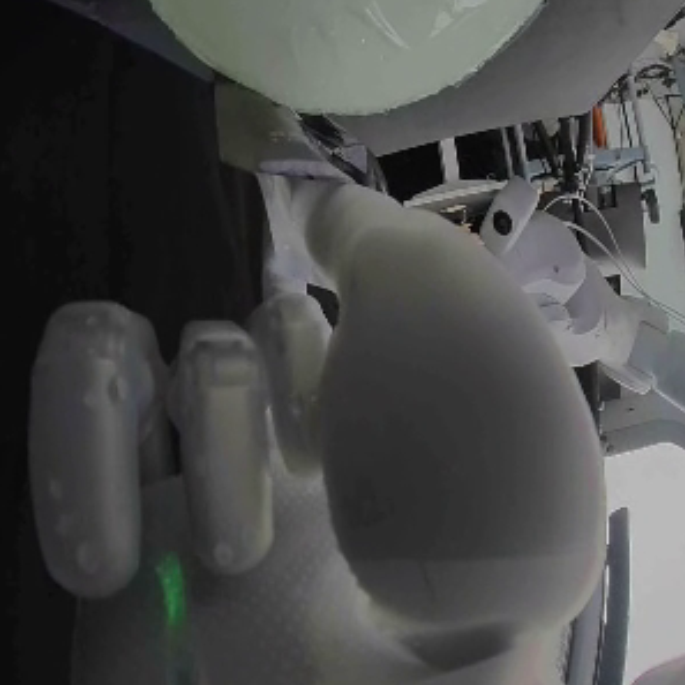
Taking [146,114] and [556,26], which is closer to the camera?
[556,26]

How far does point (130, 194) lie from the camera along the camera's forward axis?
18.47 inches

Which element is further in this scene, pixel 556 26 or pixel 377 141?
pixel 377 141

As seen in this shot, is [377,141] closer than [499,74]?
No

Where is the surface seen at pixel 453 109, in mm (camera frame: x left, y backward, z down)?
(-194, -448, -315)

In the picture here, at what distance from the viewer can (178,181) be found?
584 millimetres

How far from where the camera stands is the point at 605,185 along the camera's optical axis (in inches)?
40.81

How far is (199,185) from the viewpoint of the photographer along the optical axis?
25.47 inches

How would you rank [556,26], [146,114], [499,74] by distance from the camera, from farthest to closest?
[146,114] > [499,74] > [556,26]

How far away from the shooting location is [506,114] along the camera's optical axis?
46.6 cm

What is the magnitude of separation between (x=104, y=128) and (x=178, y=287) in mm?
302

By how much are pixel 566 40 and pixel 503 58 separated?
90 mm

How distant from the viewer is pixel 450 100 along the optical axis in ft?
1.36

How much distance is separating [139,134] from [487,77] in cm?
63.1

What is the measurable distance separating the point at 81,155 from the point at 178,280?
0.947 ft

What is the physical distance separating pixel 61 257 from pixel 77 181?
10.6cm

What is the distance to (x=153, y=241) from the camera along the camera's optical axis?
531 millimetres

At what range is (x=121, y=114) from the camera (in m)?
0.42

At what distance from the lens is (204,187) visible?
66.5 centimetres

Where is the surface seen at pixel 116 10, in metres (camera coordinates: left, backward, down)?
(0.183, -0.144, -0.204)

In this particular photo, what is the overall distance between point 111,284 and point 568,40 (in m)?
0.76

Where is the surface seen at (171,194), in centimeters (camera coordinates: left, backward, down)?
(36.7, -56.9, -24.4)

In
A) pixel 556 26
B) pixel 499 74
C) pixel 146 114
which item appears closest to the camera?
pixel 556 26
